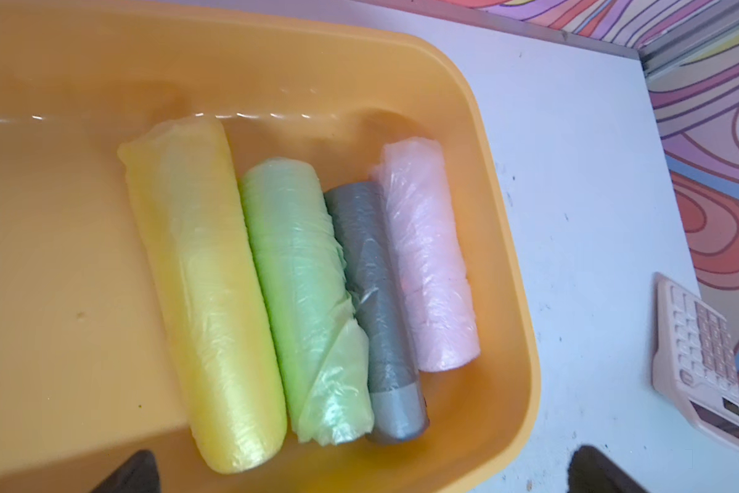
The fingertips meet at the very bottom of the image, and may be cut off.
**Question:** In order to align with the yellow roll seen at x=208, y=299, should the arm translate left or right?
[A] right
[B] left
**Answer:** B

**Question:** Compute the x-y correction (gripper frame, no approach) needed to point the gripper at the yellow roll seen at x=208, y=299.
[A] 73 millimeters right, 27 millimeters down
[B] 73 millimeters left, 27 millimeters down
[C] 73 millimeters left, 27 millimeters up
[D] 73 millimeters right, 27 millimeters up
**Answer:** B

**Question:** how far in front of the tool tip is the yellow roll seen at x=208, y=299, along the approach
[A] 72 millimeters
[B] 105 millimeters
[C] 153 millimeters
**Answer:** B

